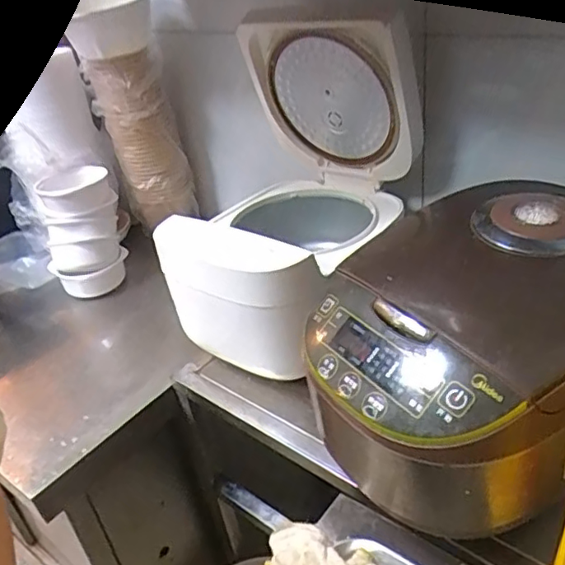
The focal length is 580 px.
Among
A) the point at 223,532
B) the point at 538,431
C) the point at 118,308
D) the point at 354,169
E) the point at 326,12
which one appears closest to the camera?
the point at 538,431

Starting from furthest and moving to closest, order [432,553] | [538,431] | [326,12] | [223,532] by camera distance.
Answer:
[223,532], [326,12], [432,553], [538,431]

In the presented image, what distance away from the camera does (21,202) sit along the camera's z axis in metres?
1.154

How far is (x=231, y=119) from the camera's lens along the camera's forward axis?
3.557 ft

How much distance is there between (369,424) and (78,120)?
0.914m

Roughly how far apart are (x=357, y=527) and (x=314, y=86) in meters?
0.579

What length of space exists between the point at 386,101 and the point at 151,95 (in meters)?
0.506

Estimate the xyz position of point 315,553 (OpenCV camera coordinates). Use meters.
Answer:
(0.031, 0.249, 0.530)

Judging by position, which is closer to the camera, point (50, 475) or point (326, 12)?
point (50, 475)

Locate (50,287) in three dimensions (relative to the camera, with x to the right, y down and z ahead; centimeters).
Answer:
(-43.4, 0.8, 108.0)

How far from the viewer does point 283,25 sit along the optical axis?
807mm

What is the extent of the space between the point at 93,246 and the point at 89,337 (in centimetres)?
17.2

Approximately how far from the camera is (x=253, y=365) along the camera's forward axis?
2.363 feet

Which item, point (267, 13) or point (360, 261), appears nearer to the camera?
point (360, 261)

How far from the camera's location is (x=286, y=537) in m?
0.564

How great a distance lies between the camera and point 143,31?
3.312 ft

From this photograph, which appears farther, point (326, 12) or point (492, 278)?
point (326, 12)

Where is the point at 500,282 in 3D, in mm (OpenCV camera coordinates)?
(223, 0, 589)

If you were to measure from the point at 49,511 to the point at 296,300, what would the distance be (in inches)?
15.49

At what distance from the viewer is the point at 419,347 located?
46.5 cm

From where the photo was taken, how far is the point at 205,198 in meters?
1.188

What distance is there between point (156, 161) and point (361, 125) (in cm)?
47.0

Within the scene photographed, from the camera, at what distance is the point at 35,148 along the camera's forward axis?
1.031 metres
